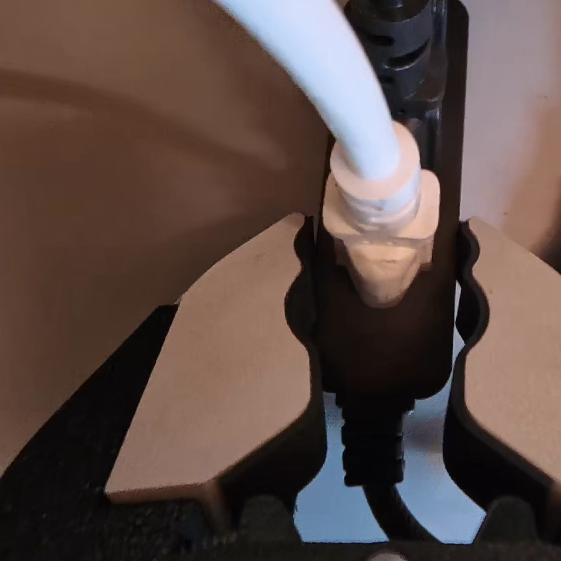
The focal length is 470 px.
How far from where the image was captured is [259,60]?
16.6 centimetres

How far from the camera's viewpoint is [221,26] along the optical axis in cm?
16.8

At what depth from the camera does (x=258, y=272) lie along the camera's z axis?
4.20 inches

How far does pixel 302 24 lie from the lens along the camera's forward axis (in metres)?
0.047

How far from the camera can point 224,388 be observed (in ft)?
0.268

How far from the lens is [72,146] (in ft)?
0.587

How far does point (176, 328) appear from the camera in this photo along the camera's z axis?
0.313 ft

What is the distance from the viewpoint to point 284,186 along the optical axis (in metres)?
0.166
